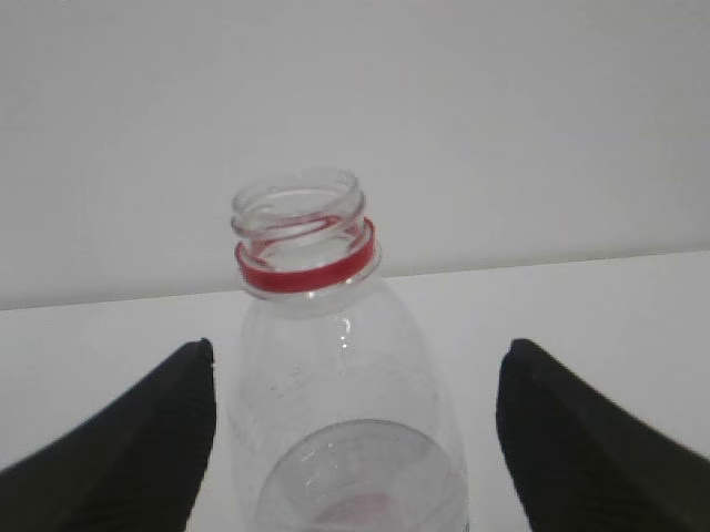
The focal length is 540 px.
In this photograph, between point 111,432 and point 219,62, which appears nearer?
point 111,432

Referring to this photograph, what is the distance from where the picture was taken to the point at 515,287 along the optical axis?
459 mm

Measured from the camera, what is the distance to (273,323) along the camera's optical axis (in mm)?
462

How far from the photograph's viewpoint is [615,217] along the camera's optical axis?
0.483 meters

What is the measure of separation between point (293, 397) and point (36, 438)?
176 mm

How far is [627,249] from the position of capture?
19.67 inches

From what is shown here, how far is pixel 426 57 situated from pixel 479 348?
0.224m

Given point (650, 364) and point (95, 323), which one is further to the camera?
point (95, 323)

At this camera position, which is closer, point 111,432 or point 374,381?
point 111,432

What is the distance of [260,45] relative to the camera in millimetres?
420

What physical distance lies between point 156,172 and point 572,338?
36.3 centimetres

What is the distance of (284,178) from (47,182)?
210 millimetres

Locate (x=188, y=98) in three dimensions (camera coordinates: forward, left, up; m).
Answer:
(0.441, 0.136, 0.119)

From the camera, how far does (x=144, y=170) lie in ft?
1.553

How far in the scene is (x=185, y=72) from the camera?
0.431 m

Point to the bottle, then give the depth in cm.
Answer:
(334, 367), 39.8 cm

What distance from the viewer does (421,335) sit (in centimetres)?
41.9

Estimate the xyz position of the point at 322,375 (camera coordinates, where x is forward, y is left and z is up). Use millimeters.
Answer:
(392, 25, -93)
